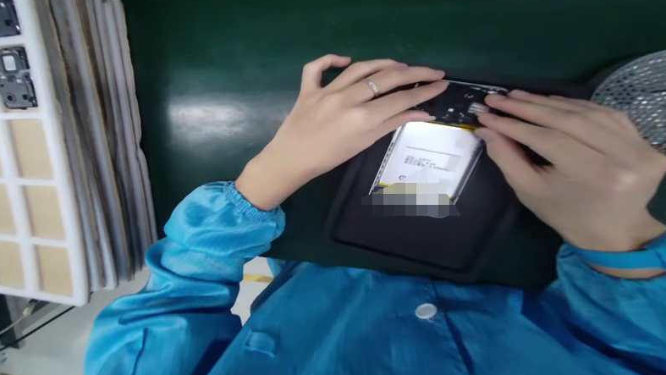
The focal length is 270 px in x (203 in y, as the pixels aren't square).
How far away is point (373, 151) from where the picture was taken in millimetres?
275

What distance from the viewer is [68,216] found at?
8.62 inches

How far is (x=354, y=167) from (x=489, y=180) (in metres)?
0.117

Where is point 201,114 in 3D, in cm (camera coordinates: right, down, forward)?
(-14.6, -10.8, 27.2)

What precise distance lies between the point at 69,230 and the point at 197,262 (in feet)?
0.428

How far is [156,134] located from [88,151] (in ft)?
0.288

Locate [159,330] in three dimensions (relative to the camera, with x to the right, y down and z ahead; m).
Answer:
(-0.150, 0.162, 0.235)

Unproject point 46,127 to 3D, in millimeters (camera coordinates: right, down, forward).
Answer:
(-246, -65, 181)

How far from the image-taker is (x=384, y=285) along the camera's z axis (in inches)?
13.13

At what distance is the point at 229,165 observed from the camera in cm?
30.3

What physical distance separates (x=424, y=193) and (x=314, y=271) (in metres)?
0.171

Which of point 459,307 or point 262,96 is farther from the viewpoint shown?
point 459,307

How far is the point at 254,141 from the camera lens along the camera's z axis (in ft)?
0.946

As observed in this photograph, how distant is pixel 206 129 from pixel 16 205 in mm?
216

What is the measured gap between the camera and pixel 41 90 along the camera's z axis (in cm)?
16.7

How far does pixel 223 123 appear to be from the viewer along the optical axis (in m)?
0.277

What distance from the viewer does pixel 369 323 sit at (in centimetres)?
28.1

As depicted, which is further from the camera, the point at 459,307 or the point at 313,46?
the point at 459,307

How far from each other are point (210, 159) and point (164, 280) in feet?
0.562

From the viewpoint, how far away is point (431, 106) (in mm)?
247
